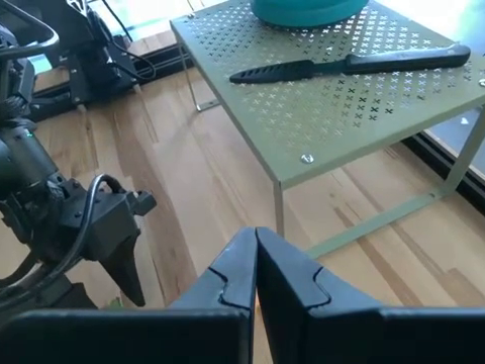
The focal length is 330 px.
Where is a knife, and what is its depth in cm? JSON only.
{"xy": [413, 60], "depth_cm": 29.6}
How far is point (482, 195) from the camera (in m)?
0.36
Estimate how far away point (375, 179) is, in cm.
41.3
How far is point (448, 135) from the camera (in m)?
0.41
